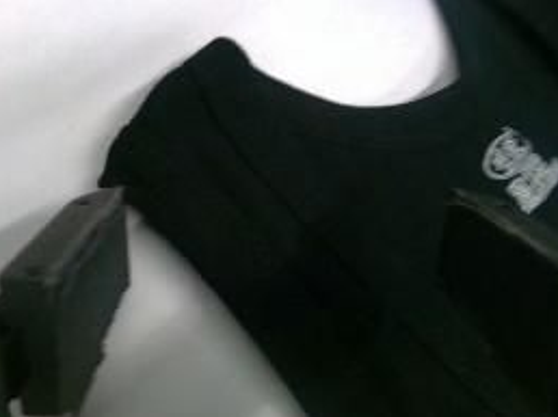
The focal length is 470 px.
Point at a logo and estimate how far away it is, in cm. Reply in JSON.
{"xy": [528, 169], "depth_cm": 15.3}
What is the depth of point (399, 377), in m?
0.112
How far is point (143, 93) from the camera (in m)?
0.128
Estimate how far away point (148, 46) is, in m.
0.135
